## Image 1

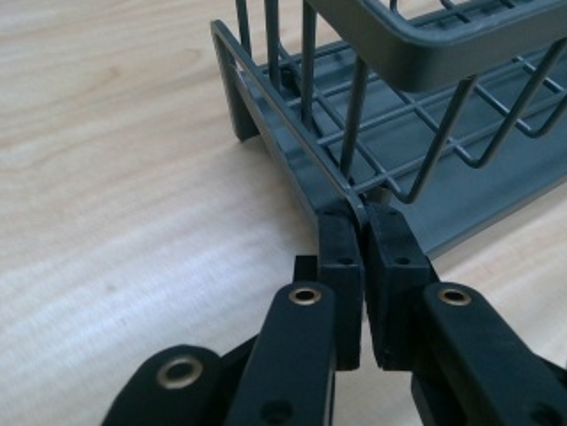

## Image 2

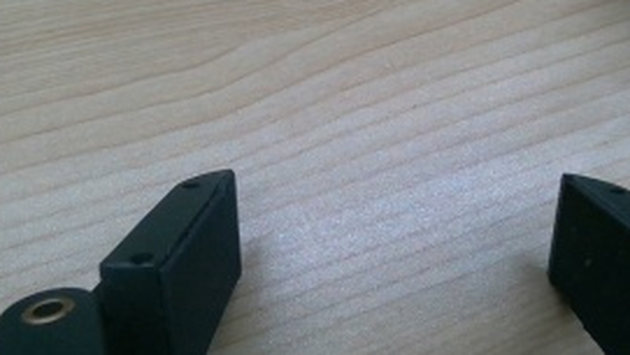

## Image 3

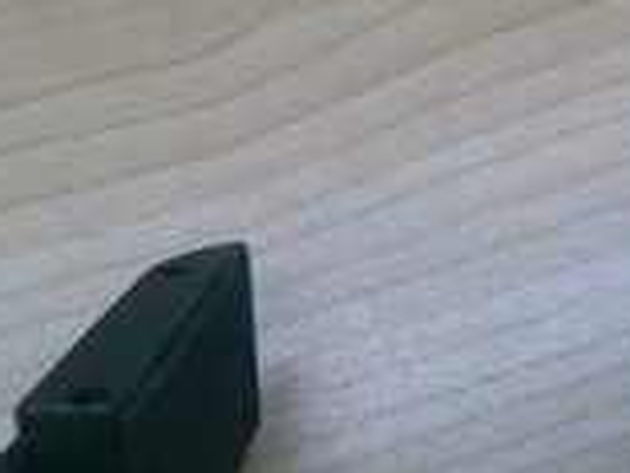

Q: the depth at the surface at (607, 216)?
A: Maybe 0.120m.
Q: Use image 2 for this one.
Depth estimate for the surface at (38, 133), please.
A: The surface at (38, 133) sits about 0.130m away.
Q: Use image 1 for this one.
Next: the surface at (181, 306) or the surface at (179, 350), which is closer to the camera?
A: The surface at (179, 350) is closest.
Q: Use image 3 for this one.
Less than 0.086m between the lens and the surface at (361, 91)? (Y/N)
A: N
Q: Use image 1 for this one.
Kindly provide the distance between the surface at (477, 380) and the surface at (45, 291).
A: Approximately 0.152m.
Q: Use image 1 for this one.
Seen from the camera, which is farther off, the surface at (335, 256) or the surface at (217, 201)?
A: The surface at (217, 201) is further away.
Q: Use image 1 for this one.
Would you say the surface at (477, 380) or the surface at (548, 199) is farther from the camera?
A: That's the surface at (548, 199).
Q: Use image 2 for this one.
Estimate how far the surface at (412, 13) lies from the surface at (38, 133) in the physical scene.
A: Around 0.105m, point to point.
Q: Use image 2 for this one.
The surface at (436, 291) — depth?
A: Estimated at 0.107m.
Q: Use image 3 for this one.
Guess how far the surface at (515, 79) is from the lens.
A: Around 0.134m.
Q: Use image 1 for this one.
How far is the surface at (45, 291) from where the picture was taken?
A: 0.150m from the camera.
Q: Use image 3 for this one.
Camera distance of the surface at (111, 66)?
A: The surface at (111, 66) sits about 0.143m away.
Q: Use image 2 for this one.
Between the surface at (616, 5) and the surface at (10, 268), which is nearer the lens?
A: The surface at (10, 268), I think.
